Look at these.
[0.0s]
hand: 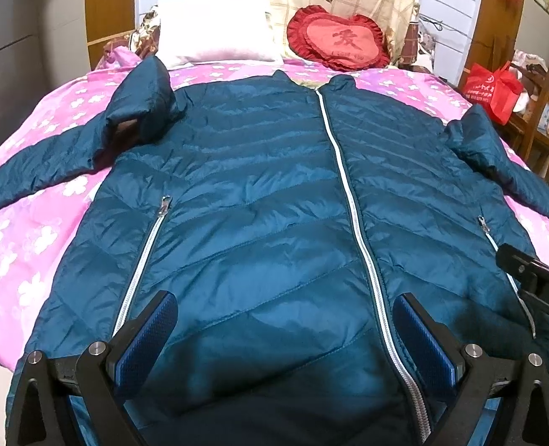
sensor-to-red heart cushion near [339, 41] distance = 33.7 inches
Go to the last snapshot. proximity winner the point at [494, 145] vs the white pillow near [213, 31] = the point at [494, 145]
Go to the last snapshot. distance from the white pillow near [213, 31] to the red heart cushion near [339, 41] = 20.4 inches
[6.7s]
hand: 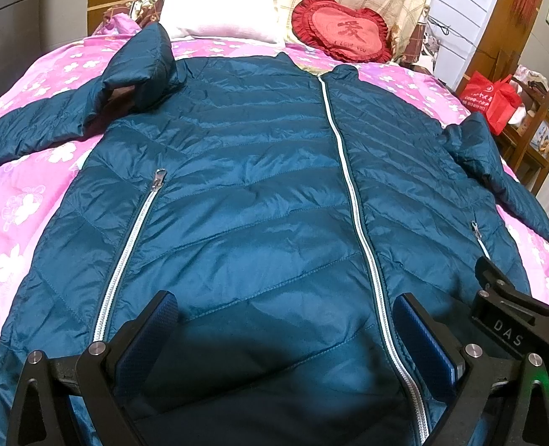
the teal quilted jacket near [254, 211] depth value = 7.5 inches
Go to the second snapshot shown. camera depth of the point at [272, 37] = 27.8 inches
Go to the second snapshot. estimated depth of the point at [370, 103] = 16.3 inches
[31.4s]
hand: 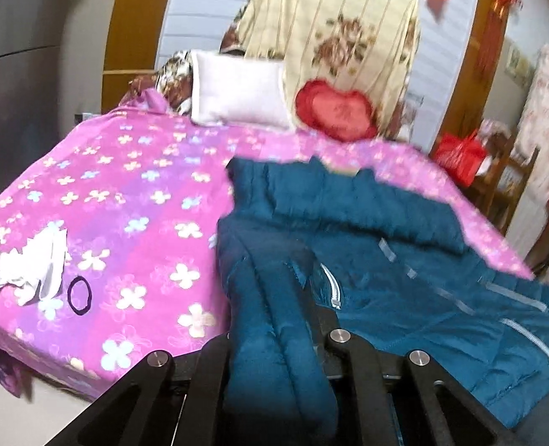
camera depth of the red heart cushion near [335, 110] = 46.0 inches
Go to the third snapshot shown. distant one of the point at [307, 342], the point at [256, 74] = the point at [256, 74]
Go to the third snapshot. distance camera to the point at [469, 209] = 32.3 inches
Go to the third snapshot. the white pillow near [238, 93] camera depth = 34.7 inches
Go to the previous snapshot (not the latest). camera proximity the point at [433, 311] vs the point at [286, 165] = the point at [433, 311]
